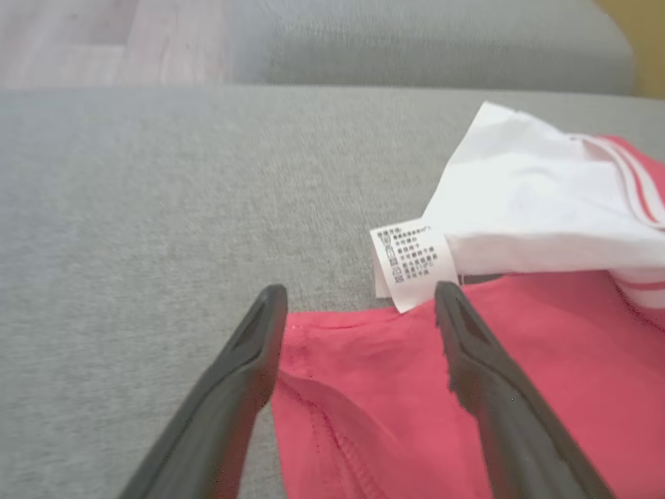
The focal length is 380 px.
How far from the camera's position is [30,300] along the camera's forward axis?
0.15m

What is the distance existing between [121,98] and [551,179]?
244 mm

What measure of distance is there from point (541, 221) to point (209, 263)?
0.13m

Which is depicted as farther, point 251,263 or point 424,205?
point 424,205

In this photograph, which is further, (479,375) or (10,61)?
(10,61)

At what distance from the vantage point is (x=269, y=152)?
215 mm

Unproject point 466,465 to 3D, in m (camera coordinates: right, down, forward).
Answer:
(0.040, 0.064, 0.108)

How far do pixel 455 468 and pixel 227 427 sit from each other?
0.250ft

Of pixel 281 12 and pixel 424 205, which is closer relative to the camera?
pixel 424 205

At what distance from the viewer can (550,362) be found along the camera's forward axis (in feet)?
0.40

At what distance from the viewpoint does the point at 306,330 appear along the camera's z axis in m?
0.14

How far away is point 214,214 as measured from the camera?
181 mm

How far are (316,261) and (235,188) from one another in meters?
0.06

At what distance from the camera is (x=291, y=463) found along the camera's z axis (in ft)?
0.39

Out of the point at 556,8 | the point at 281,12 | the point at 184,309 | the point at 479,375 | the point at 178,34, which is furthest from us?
the point at 178,34

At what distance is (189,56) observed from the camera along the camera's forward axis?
966 millimetres

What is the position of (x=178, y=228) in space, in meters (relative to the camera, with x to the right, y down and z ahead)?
(-0.068, -0.009, 0.174)

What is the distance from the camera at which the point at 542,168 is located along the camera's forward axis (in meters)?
0.17

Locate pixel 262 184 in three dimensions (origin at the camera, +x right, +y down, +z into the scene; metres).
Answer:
(-0.035, -0.033, 0.196)

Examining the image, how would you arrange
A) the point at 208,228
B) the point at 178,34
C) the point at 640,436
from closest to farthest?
the point at 640,436 < the point at 208,228 < the point at 178,34

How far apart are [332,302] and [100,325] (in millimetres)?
86

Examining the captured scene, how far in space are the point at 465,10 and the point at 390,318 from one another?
0.47 metres

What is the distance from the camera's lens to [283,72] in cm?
43.6
